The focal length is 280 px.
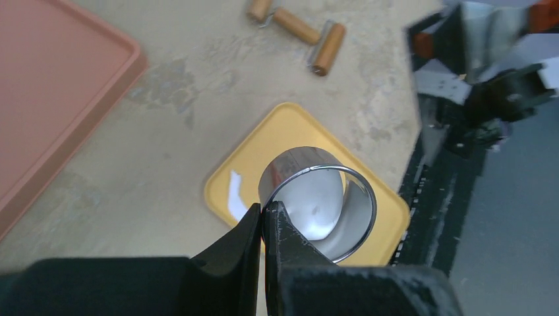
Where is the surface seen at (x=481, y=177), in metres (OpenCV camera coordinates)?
(0.403, 0.035, 0.572)

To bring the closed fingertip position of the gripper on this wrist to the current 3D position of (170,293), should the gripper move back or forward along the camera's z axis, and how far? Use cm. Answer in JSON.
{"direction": "back", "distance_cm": 11.6}

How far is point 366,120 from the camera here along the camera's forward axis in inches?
20.80

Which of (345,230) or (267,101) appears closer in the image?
(345,230)

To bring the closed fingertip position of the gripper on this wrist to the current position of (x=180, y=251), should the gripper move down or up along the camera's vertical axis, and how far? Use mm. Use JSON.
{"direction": "down", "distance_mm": 101}

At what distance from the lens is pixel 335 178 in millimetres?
155

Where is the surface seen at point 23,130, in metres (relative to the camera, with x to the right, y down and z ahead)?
(-0.333, -0.038, 0.358)

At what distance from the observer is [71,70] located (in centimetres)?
39.0

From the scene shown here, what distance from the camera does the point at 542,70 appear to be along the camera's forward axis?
45.1 cm

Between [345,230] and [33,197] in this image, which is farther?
[33,197]

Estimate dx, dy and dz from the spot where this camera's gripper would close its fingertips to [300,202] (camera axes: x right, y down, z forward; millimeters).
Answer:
(17, -1, 6)

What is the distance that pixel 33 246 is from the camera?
0.344 metres

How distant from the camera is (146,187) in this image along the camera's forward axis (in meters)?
0.395

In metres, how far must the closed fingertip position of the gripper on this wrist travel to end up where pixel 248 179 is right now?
0.293

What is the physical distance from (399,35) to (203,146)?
1.565ft

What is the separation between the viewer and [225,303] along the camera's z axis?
0.166ft

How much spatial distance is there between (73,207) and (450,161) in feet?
2.091

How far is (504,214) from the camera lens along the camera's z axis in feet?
1.865

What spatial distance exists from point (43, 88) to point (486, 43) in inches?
20.03

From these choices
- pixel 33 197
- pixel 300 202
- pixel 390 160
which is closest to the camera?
pixel 300 202

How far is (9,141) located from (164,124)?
0.182 meters

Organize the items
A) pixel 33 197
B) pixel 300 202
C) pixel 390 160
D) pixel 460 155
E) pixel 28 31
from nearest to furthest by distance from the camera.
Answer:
pixel 300 202, pixel 33 197, pixel 28 31, pixel 390 160, pixel 460 155

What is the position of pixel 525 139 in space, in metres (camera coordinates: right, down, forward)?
(0.549, -0.047, 0.635)

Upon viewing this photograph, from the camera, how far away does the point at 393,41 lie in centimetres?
59.2

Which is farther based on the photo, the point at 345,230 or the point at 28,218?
the point at 28,218

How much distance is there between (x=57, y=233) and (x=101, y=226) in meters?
0.049

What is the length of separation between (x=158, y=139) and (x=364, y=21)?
463mm
